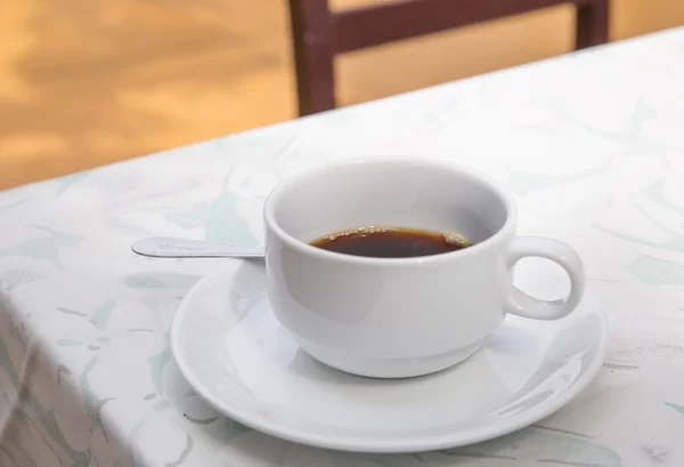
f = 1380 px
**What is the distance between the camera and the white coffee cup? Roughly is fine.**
About 440 millimetres.

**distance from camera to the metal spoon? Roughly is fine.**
About 528 millimetres.

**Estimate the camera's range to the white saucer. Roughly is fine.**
About 448 millimetres.

